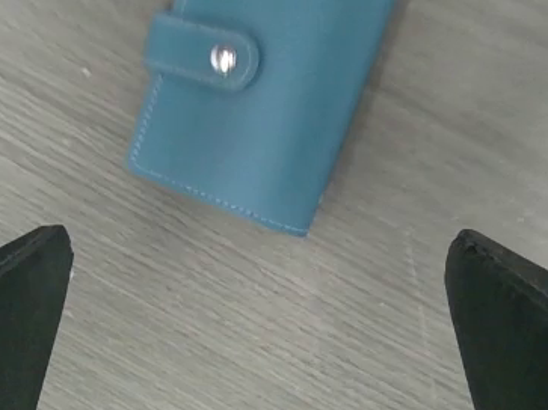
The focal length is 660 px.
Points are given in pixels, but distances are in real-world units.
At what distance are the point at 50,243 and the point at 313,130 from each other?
117 millimetres

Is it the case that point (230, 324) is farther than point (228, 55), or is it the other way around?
point (230, 324)

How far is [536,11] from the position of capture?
23.0 centimetres

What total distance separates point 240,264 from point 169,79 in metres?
0.079

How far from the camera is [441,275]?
0.253 metres

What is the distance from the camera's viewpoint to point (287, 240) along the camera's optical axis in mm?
259

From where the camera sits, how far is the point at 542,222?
0.799 ft

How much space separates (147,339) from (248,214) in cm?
7.8

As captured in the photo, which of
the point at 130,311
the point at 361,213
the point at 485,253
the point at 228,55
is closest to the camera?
the point at 485,253

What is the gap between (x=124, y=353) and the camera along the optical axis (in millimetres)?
279

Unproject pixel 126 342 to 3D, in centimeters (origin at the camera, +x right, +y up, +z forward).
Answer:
(-6.2, -5.8, 27.8)

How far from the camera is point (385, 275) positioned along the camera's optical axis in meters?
0.256

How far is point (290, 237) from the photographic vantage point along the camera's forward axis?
0.259 meters

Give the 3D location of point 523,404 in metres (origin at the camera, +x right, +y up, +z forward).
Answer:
(0.041, -0.033, 0.110)

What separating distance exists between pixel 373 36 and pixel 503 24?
0.049 m

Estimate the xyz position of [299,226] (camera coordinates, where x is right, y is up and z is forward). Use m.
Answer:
(0.009, -0.008, 0.239)

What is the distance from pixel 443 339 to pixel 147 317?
11.9 cm

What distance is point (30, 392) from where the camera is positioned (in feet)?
0.425

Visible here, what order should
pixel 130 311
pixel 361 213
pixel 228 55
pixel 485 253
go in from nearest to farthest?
1. pixel 485 253
2. pixel 228 55
3. pixel 361 213
4. pixel 130 311

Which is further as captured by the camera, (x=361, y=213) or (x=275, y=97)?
(x=361, y=213)

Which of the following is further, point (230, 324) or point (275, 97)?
point (230, 324)

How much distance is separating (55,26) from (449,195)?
0.169 metres

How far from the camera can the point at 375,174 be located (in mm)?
249
